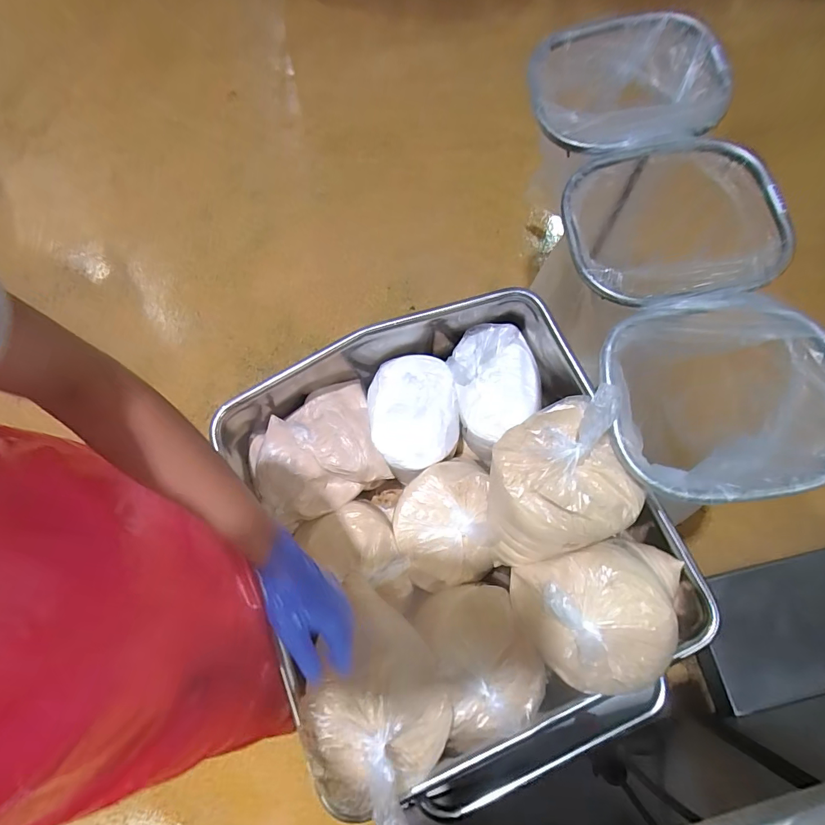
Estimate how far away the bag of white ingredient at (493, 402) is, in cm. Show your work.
Endpoints: (462, 337), (489, 463)
True span: about 27.3 cm
Apparent span = sqrt((489 - 462)^2 + (463 - 337)^2) = 129 px
Focal length: about 440 px
Distance = focal length * true span / apparent span = 440 * 27.3 / 129 = 93.1 cm
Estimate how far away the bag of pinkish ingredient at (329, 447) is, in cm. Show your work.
Endpoints: (254, 486), (369, 423)
True span: about 26.0 cm
Apparent span = sqrt((369 - 254)^2 + (486 - 423)^2) = 131 px
Distance = focal length * true span / apparent span = 440 * 26.0 / 131 = 87.3 cm
